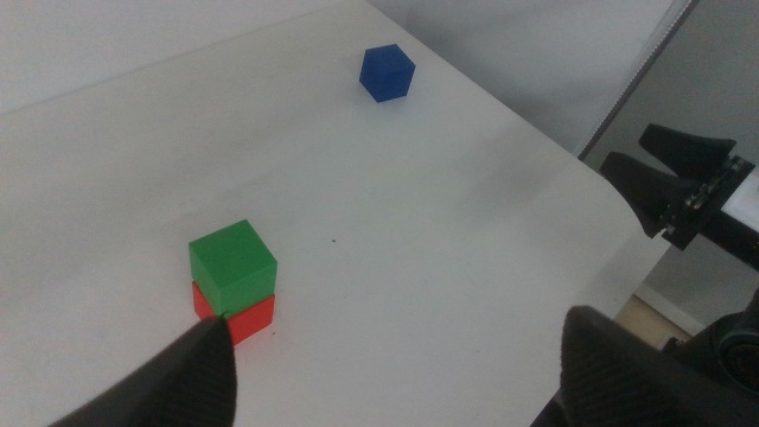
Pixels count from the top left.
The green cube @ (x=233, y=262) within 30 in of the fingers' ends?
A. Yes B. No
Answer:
A
